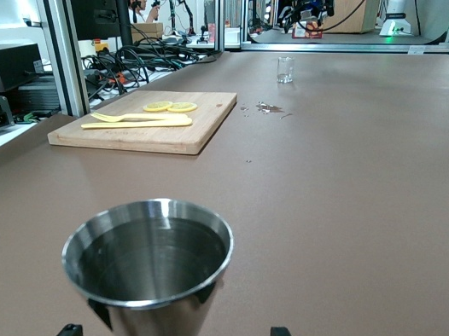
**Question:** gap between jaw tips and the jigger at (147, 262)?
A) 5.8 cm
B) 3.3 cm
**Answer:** A

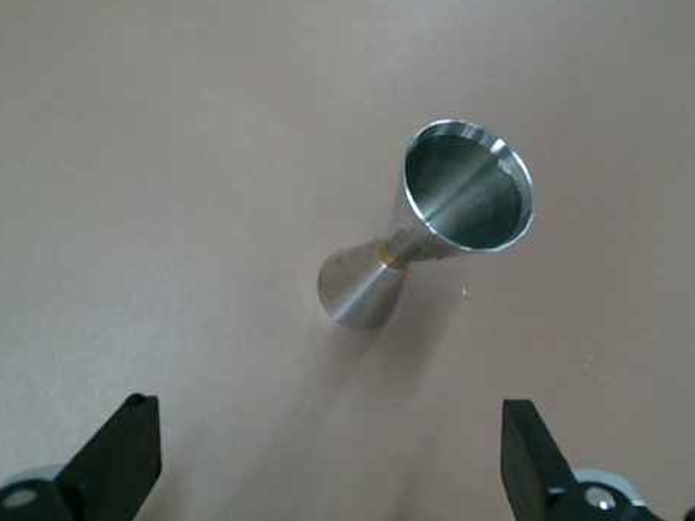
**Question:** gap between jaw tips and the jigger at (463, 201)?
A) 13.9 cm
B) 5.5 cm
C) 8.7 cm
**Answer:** C

